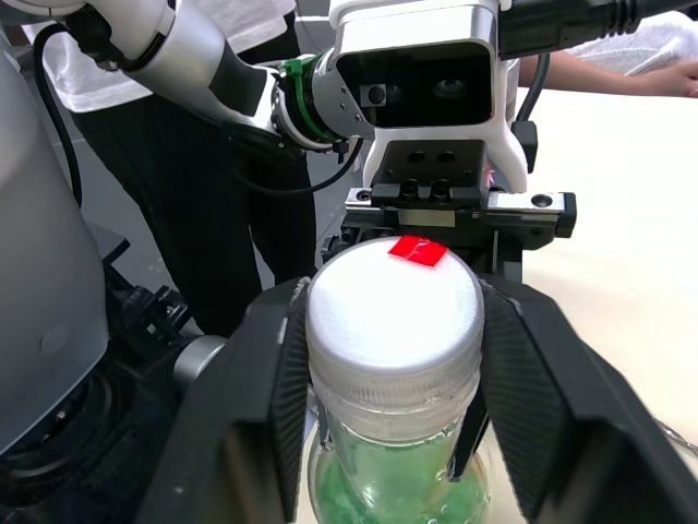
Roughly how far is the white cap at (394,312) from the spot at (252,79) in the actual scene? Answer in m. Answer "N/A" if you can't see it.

0.271

